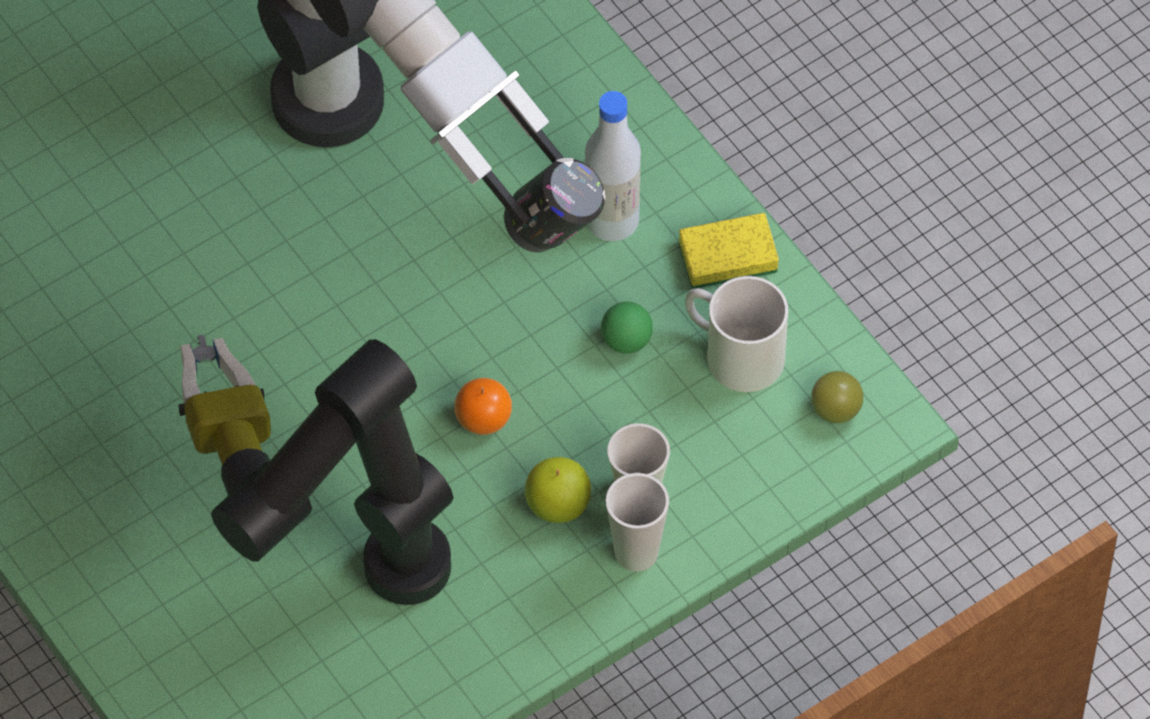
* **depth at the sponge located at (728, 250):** 5.58 m
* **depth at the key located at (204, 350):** 5.41 m
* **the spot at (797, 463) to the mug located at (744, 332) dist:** 0.17 m
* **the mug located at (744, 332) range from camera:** 5.55 m
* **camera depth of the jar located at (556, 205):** 5.17 m
